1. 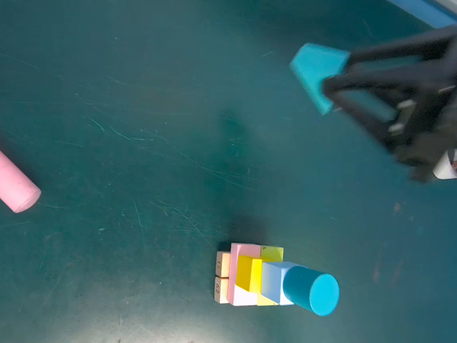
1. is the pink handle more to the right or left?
left
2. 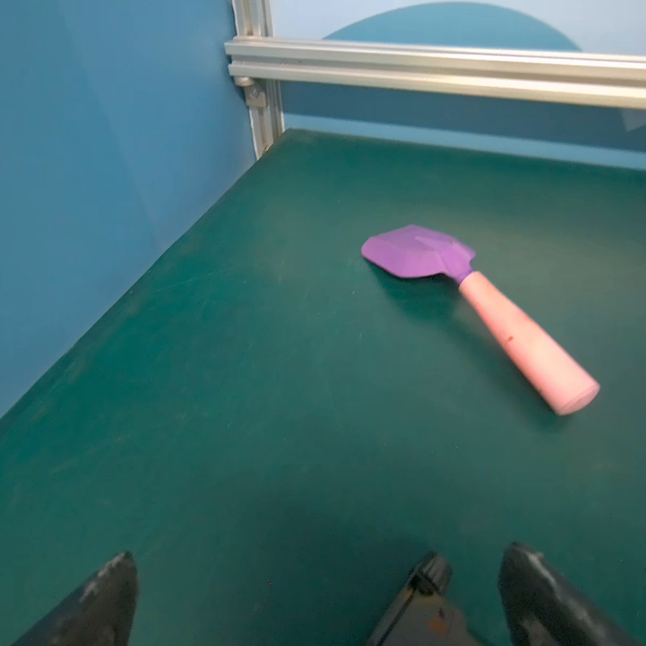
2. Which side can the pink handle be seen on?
right
